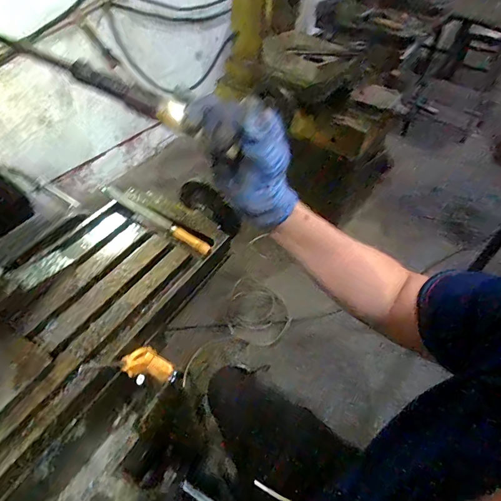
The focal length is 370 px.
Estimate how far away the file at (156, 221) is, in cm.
68.4
